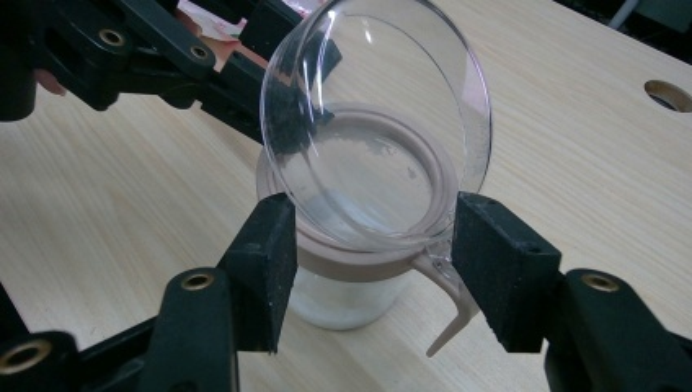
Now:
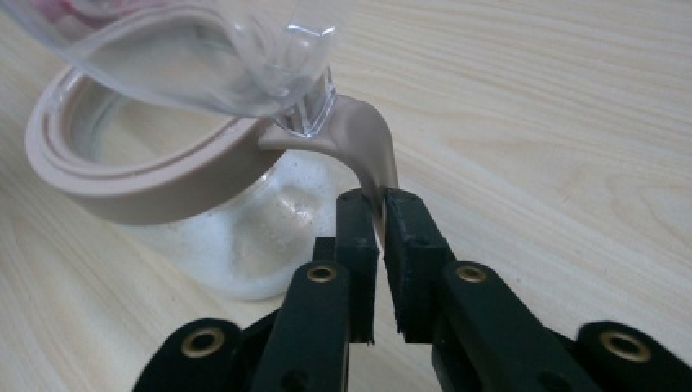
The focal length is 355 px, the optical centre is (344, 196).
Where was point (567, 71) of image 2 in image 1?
[583, 189]
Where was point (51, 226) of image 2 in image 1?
[152, 211]
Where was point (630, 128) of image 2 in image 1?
[622, 246]
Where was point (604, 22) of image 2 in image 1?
[610, 158]
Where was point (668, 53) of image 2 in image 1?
[649, 196]
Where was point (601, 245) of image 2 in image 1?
hidden
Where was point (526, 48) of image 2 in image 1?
[556, 162]
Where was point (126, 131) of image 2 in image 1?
[222, 138]
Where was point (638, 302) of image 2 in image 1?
hidden
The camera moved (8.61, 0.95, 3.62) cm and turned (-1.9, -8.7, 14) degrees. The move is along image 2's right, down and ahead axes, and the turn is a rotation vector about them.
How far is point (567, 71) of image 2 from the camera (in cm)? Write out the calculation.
Same point in image 1: (583, 189)
Lens distortion: small
With the camera's turn undone = (583, 189) rotated by (1.9, 8.7, -14) degrees = (660, 103)
Shift in x = 660 - 567 = 93 px
Pixels from centre = 660 - 344 = 316 px
Depth = (focal length * move right - pixels from centre * move ahead) / shift = (355 * 8.61 - 316 * 3.62) / 93 = (3056.55 - 1143.92) / 93 = 1912.63 / 93 = 20.6 cm
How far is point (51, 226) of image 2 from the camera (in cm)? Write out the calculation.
Same point in image 1: (152, 211)
Lens distortion: small
With the camera's turn undone = (152, 211) rotated by (1.9, 8.7, -14) degrees = (224, 235)
Shift in x = 224 - 51 = 173 px
Pixels from centre = 224 - 344 = -120 px
Depth = (focal length * move right - pixels from centre * move ahead) / shift = (355 * 8.61 - (-120) * 3.62) / 173 = (3056.55 - (-434.4)) / 173 = 3490.95 / 173 = 20.2 cm
